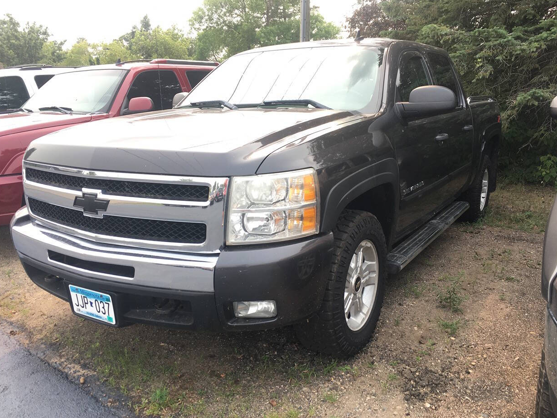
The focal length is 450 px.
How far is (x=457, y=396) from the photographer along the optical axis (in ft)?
7.65

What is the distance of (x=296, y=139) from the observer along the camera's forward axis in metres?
2.25

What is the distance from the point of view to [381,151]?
109 inches

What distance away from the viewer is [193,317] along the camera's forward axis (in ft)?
6.87

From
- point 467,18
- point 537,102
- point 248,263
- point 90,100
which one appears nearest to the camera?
point 248,263

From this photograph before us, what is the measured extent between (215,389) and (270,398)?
312mm

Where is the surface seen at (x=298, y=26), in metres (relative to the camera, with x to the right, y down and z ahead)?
(1.82, -16.64, 41.62)

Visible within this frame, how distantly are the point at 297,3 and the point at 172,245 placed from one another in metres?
45.4

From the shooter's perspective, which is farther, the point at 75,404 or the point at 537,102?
the point at 537,102

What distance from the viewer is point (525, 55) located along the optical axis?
6.46 metres

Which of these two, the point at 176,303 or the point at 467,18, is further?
the point at 467,18

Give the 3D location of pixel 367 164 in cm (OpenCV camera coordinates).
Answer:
(50, -25, 258)

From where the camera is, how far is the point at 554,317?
1.57 meters

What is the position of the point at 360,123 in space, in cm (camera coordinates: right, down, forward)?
(48, -51, 269)

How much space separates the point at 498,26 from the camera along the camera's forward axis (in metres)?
7.07

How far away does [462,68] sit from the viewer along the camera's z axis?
6917mm

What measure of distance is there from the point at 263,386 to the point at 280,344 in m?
0.41

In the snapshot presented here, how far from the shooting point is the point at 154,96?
19.5ft

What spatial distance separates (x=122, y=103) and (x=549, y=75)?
6242 millimetres

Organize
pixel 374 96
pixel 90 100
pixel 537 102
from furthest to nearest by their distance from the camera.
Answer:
pixel 537 102 → pixel 90 100 → pixel 374 96

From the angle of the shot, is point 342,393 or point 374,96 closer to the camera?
point 342,393

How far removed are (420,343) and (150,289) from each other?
171 centimetres

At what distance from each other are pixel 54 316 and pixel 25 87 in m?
4.93
